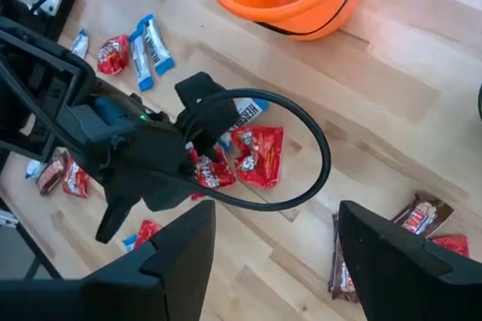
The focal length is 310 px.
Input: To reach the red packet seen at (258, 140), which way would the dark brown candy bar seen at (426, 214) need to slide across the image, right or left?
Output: Left.
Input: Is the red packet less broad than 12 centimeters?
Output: Yes.
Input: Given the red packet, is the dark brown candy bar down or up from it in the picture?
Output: Down.
